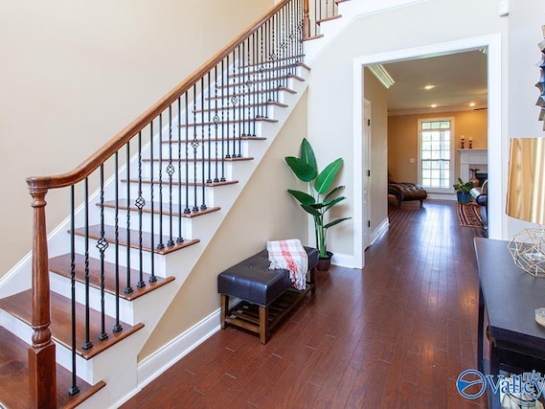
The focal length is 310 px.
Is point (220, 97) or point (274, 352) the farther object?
point (220, 97)

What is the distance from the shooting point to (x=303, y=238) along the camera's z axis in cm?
416

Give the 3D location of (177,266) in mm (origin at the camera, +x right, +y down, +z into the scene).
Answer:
(-646, 423, 2105)

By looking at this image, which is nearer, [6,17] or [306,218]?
[6,17]

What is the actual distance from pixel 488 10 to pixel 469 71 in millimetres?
3322

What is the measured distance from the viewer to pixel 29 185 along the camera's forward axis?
53.5 inches

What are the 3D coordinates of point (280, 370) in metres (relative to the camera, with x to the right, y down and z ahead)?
(0.05, 1.08, 2.05)

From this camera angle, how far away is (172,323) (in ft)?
6.99

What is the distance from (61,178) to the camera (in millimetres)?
1434

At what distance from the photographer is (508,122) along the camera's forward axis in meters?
2.98

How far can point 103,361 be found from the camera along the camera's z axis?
166 cm

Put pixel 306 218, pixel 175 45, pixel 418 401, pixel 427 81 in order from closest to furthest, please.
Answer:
pixel 418 401 < pixel 175 45 < pixel 306 218 < pixel 427 81

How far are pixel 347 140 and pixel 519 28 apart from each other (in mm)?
1779

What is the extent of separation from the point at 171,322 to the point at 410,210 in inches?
293

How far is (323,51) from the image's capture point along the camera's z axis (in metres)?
3.91

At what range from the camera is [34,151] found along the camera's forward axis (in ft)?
7.61

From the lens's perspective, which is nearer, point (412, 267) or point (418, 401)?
point (418, 401)

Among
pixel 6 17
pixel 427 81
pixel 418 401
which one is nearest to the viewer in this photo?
pixel 418 401

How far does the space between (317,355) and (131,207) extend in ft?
6.16

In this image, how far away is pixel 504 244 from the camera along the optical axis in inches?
72.3

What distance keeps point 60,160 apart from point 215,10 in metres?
2.85

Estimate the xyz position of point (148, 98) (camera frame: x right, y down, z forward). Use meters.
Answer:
(-1.30, -1.11, 3.24)

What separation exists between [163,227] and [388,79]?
5.13 meters
